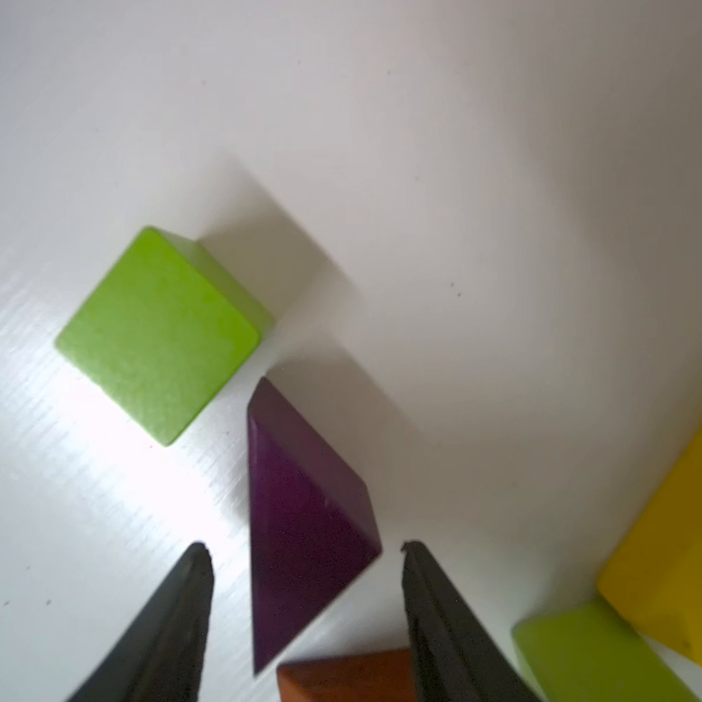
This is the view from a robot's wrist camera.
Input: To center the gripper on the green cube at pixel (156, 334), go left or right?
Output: left
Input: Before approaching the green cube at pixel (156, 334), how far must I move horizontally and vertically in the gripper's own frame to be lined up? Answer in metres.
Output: 0.029 m left, 0.055 m up
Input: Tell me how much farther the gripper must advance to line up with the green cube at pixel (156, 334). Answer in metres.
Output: 0.007 m
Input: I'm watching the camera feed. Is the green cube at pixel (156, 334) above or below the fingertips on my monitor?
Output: above
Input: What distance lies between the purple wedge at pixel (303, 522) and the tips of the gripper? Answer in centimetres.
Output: 1.9 cm
